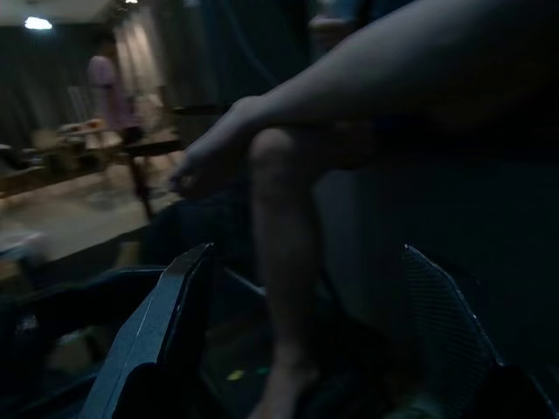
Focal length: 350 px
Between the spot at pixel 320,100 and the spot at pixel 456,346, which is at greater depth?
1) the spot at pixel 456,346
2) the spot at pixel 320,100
2
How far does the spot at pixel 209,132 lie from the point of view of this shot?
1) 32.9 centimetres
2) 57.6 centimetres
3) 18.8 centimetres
2
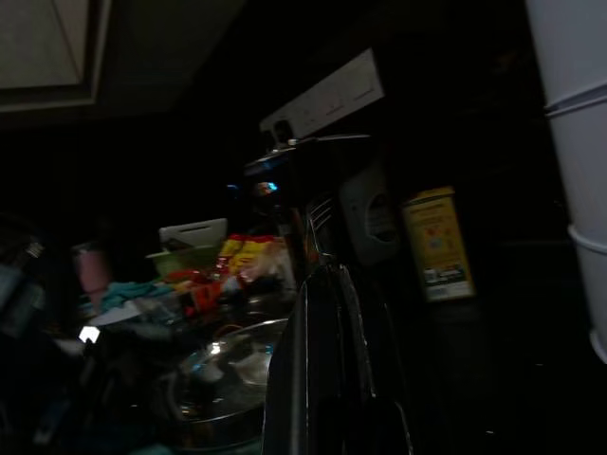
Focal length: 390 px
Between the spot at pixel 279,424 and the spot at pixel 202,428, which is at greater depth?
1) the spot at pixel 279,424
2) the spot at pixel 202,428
2
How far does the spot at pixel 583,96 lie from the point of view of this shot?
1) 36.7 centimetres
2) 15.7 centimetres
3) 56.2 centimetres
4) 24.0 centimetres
4
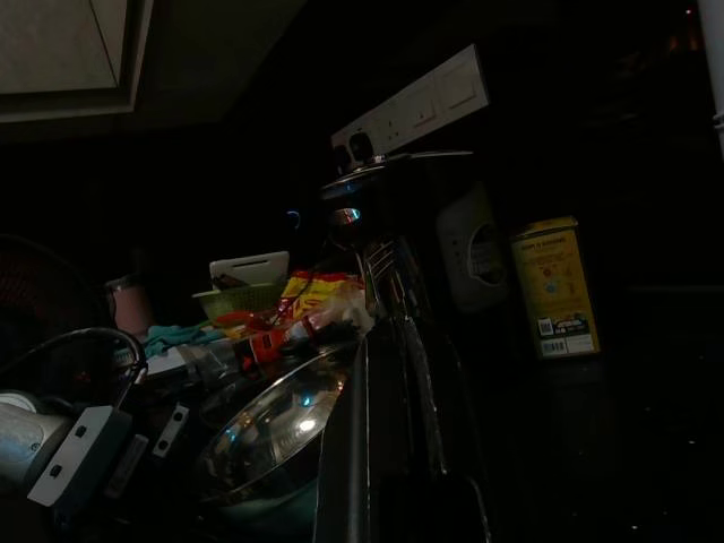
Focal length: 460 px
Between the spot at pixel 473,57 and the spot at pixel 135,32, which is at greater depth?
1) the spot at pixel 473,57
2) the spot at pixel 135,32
2
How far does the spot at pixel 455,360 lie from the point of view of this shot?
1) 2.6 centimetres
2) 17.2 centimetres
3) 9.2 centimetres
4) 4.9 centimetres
3
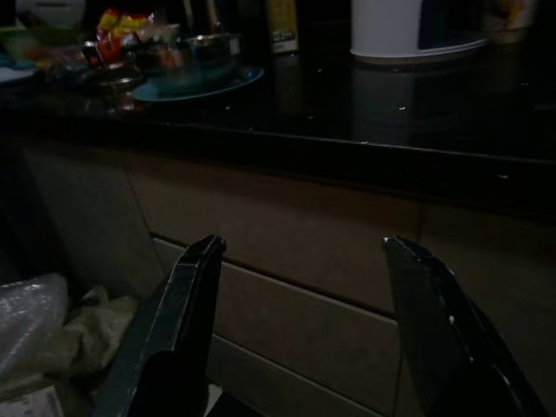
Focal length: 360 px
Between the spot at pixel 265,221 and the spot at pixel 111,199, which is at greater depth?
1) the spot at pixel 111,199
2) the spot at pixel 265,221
1
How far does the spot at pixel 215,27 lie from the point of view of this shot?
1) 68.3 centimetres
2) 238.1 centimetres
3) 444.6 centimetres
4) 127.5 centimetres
1
